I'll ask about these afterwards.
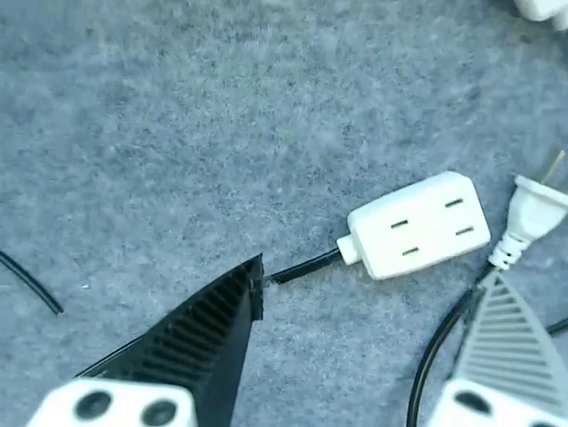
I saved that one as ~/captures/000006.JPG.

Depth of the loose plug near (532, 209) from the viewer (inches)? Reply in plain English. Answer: That's 6.4 in.
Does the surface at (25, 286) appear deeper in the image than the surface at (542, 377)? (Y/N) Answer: Y.
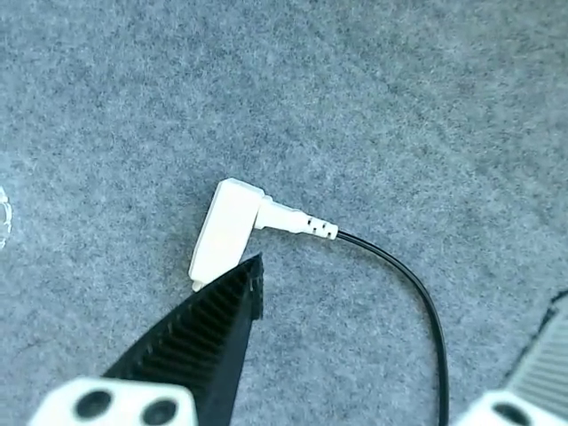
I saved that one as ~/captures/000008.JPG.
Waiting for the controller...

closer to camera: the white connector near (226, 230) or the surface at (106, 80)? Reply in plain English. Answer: the white connector near (226, 230)
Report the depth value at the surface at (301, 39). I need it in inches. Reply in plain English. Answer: The camera is 7.6 in from the surface at (301, 39).
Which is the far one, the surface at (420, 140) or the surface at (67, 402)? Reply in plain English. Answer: The surface at (420, 140) lies farther out.
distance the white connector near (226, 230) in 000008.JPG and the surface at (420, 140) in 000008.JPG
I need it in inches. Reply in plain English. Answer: Straight line: 4.0 in.
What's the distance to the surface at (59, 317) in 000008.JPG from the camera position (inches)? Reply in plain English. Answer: Depth: 8.4 in.
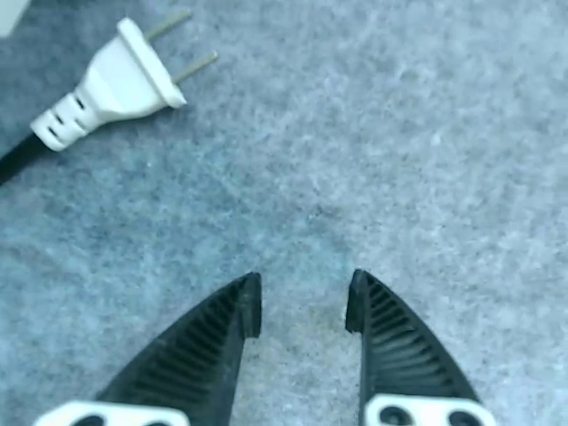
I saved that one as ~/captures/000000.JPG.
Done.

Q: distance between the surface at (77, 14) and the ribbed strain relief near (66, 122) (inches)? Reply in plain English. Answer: About 1.2 in, straight-line.
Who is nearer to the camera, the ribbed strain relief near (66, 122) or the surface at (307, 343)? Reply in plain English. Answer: The ribbed strain relief near (66, 122) is in front.
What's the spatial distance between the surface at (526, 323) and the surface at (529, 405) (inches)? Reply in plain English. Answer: It's about 1.2 in.
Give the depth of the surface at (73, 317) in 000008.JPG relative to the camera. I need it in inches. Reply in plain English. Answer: I'd say 8.4 in.
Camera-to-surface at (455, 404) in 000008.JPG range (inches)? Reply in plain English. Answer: It's 7.8 in away.
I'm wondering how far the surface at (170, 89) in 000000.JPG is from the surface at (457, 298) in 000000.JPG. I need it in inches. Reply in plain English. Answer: It comes to 4.2 in.
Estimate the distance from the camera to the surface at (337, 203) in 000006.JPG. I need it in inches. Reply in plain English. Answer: Estimated at 6.9 in.
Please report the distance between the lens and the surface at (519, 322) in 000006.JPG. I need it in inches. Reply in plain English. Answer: The depth is 3.7 in.
